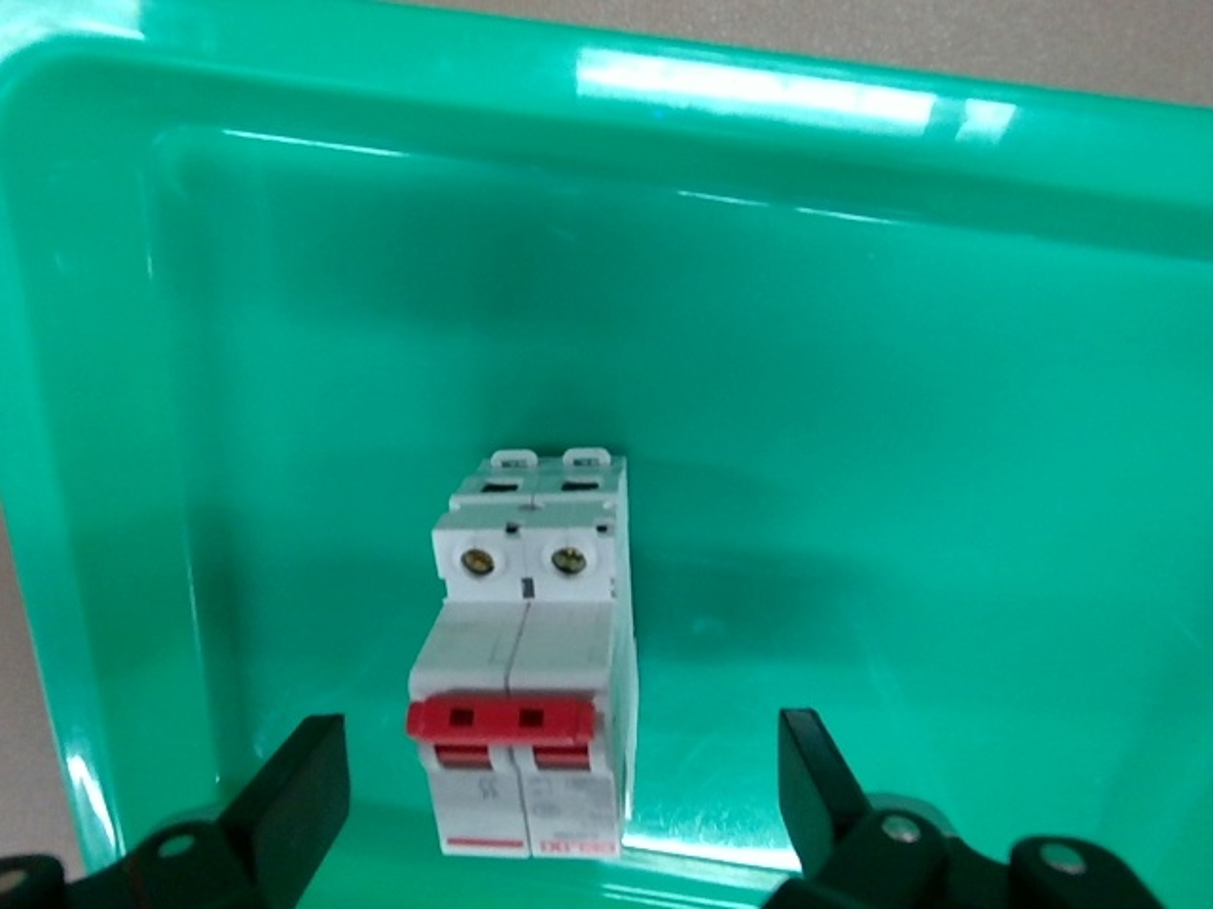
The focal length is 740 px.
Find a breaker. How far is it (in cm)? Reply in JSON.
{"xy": [522, 654], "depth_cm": 13.1}
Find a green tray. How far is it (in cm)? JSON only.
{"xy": [855, 379], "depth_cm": 16.7}
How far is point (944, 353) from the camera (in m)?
0.163
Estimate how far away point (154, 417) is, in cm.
17.8
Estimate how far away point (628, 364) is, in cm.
16.9
